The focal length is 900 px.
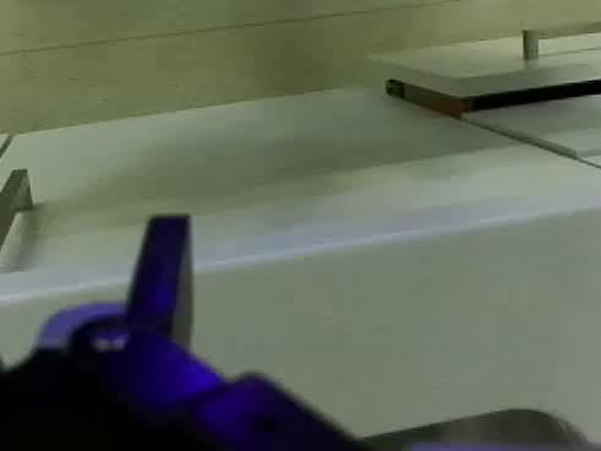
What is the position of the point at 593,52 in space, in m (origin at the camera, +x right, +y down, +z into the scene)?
(0.328, -0.196, 1.013)

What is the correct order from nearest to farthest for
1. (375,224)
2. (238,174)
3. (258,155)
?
(375,224) → (238,174) → (258,155)

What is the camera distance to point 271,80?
133.6cm

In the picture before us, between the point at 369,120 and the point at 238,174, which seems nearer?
the point at 238,174

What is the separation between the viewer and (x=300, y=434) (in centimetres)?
9.2

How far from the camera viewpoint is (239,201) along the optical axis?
67.9 centimetres

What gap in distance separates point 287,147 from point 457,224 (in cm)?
44.7

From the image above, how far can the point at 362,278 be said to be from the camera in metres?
0.435

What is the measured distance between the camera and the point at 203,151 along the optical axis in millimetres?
919

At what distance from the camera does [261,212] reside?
63.8cm

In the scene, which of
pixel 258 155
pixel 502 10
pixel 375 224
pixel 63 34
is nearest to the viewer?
pixel 375 224

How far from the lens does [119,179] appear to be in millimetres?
824

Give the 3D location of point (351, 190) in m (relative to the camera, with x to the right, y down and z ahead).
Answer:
(0.038, -0.026, 0.667)

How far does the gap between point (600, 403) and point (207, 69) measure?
937 millimetres

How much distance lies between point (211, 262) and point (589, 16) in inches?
46.42

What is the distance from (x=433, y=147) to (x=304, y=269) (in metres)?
0.378

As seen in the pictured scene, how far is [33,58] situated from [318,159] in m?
0.628

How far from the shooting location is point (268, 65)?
4.362ft

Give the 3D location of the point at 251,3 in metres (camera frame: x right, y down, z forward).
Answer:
(-0.073, -0.328, 1.300)

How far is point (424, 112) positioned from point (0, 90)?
63.0 centimetres

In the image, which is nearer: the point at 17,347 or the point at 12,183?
the point at 17,347

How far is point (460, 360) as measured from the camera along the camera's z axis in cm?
45.7
